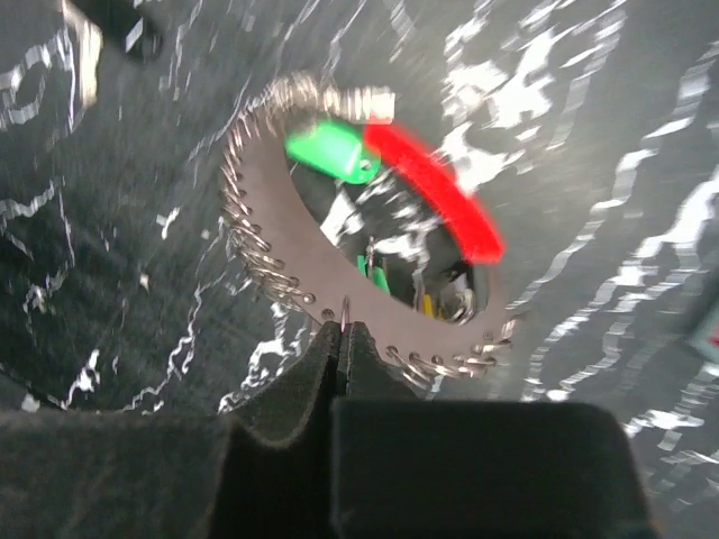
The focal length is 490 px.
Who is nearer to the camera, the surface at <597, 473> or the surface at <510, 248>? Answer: the surface at <597, 473>
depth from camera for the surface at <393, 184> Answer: about 226 millimeters
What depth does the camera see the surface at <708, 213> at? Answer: about 215 millimeters
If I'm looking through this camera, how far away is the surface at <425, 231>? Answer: about 230 millimeters
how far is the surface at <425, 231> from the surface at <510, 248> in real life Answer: about 41 millimeters
